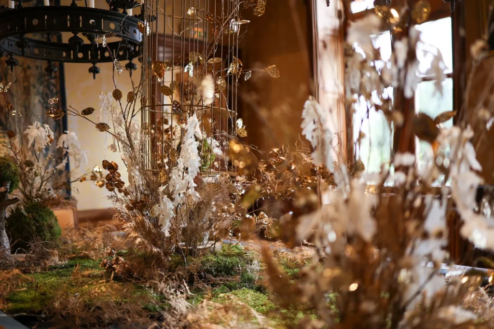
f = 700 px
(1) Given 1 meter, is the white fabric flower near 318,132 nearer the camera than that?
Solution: No.
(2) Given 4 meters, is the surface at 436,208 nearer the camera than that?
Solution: Yes.
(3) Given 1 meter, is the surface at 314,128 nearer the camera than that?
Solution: No.
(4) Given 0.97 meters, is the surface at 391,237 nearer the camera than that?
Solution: No.
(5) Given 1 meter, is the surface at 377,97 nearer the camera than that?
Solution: No.
